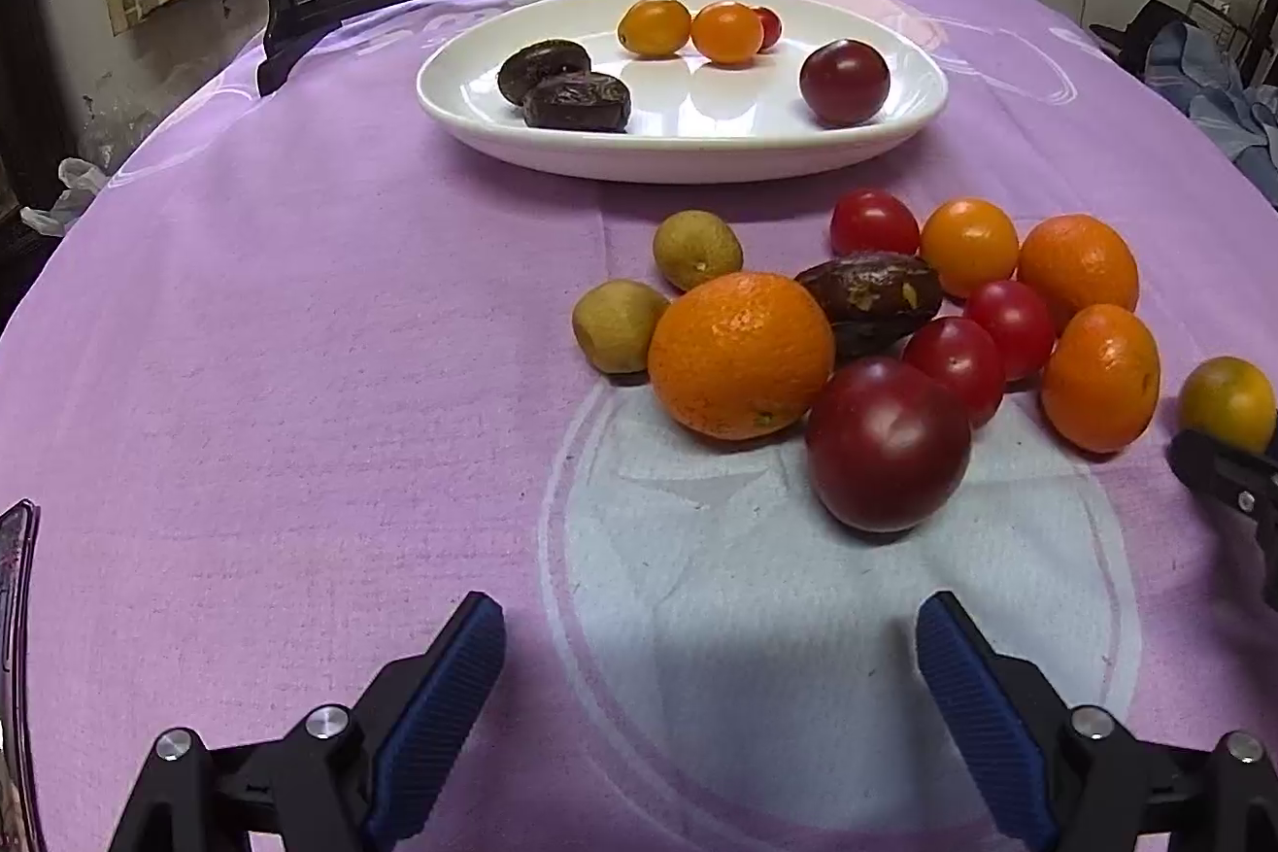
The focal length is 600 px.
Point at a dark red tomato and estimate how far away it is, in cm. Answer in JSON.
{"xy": [888, 438], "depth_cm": 12.1}
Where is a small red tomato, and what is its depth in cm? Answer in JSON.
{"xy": [1011, 311], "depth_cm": 15.5}
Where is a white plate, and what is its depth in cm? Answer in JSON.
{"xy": [704, 122], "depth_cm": 24.0}
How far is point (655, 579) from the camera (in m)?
0.133
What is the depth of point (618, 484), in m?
0.147
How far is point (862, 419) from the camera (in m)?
0.122
